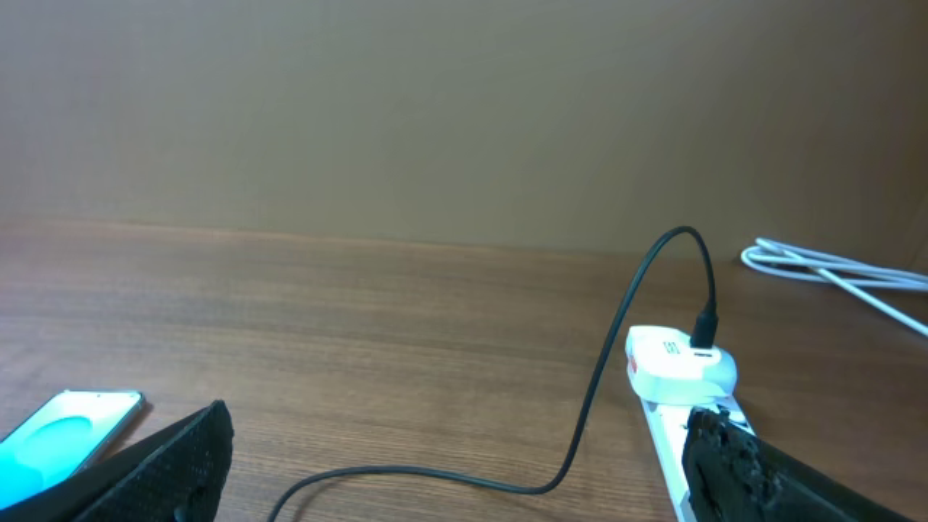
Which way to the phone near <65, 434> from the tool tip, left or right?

Left.

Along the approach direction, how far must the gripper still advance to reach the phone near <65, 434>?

Approximately 17 centimeters.

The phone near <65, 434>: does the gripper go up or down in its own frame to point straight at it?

Down.

